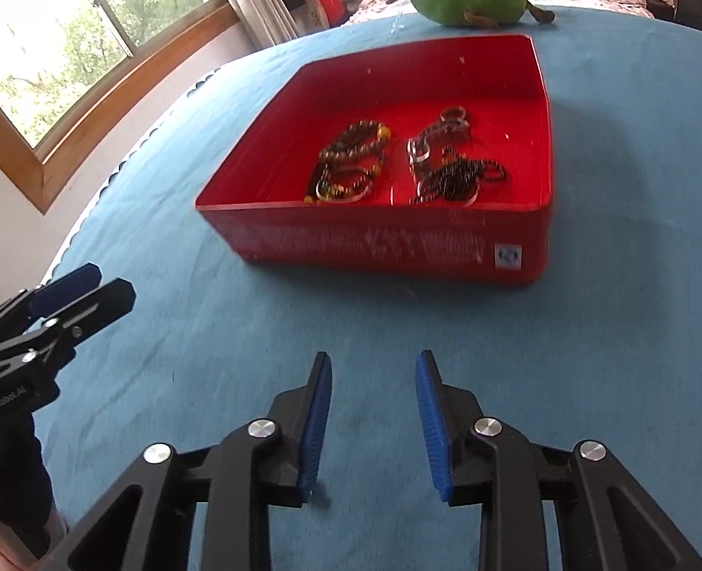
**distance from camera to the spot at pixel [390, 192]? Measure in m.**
0.277 m

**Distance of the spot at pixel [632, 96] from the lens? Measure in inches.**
9.2 in

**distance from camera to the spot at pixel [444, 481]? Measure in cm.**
6.8 cm

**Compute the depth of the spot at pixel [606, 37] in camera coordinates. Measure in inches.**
11.8 in

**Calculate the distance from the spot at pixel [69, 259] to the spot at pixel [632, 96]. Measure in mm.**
855 mm

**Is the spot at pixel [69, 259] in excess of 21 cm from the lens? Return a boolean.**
true

